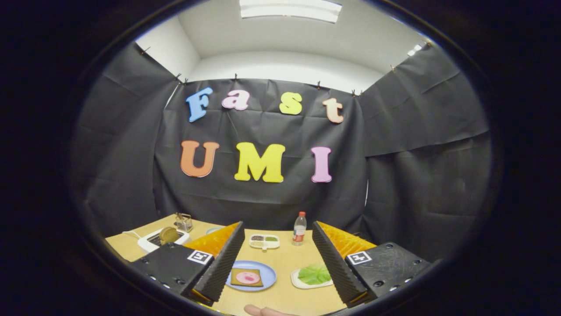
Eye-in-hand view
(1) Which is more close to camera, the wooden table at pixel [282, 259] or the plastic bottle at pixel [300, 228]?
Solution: wooden table
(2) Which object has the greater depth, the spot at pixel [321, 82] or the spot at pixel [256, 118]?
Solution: spot at pixel [321, 82]
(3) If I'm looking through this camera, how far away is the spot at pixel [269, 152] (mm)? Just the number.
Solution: 1033
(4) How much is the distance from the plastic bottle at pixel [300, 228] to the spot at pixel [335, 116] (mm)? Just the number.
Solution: 1031
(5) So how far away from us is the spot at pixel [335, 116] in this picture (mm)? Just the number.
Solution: 1122
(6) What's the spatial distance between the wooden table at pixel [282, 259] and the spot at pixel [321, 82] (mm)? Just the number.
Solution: 1647
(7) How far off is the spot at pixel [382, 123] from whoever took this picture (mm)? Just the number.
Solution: 903
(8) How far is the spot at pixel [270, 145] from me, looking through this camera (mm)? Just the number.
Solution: 1041
